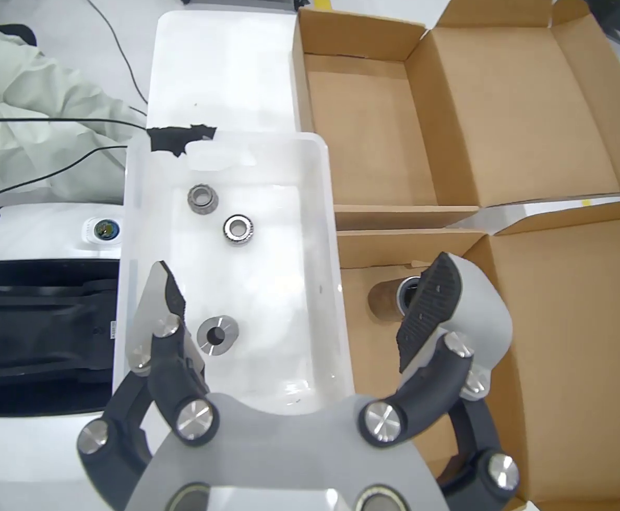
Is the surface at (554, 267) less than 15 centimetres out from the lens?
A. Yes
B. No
B. No
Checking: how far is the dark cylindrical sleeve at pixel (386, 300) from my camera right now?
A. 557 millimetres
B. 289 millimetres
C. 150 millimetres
B. 289 millimetres
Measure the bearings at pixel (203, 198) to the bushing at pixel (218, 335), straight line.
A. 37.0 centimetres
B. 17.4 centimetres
B. 17.4 centimetres
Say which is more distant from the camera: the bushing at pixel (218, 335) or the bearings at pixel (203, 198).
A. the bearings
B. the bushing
A. the bearings
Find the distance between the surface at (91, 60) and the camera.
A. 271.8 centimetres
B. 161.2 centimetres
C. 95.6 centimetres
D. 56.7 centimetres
C. 95.6 centimetres
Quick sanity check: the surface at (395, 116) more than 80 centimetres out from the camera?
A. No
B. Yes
A. No
